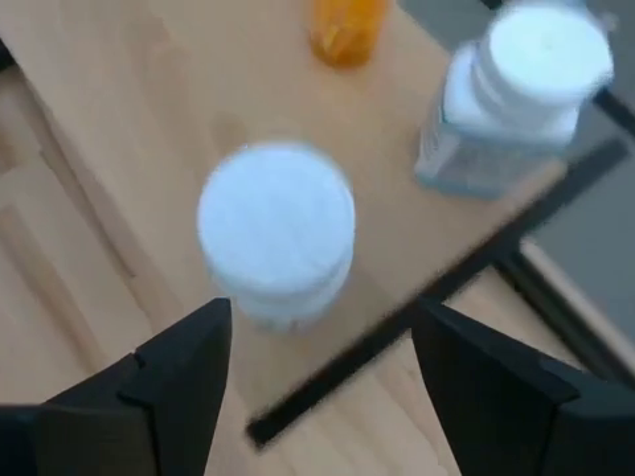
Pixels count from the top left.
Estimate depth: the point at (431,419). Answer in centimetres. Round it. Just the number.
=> 33
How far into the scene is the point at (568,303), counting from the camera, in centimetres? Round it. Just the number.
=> 34
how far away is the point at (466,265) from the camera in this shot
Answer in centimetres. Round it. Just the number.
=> 18
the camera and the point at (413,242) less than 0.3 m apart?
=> Yes
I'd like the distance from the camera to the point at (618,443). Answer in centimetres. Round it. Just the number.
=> 5
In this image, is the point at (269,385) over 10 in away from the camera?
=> No
